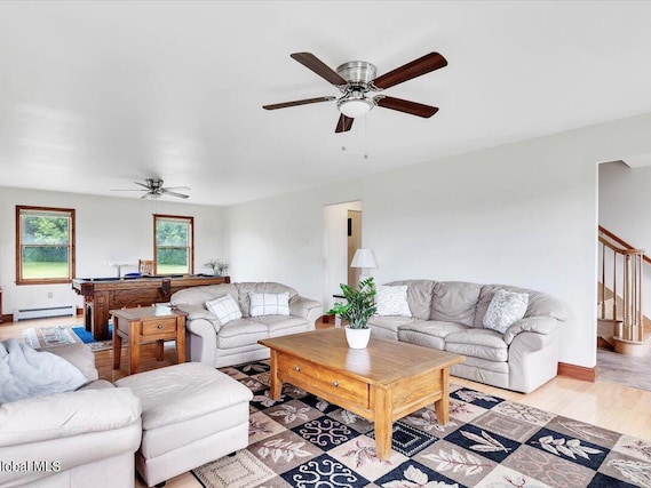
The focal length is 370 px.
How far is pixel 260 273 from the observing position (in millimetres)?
8244

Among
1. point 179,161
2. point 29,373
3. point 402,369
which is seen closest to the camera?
point 29,373

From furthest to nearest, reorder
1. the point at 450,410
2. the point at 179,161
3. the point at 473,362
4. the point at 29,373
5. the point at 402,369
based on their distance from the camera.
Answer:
the point at 179,161 > the point at 473,362 > the point at 450,410 > the point at 402,369 > the point at 29,373

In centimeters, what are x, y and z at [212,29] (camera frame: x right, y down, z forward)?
(-63, -119, 202)

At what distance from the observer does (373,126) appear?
366 cm

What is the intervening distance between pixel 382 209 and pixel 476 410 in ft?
10.7

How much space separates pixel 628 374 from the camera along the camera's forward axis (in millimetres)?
3920

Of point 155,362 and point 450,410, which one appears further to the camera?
point 155,362

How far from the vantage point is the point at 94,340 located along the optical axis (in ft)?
16.8

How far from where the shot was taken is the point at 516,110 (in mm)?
3278

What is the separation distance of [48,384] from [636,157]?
4.91 m

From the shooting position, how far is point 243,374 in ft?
12.2

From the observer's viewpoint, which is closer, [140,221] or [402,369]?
[402,369]

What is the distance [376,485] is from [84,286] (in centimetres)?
498

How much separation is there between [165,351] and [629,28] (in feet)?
17.1

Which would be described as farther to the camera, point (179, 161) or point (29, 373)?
point (179, 161)

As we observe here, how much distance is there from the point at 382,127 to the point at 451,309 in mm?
2220

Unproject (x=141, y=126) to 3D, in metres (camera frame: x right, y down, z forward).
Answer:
(-1.79, -1.15, 3.51)

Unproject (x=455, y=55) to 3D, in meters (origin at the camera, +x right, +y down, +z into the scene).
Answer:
(0.82, -1.19, 2.35)

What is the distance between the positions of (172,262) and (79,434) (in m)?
7.96

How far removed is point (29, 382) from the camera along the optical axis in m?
1.82

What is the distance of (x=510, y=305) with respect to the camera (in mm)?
3677

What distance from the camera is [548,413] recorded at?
9.73ft
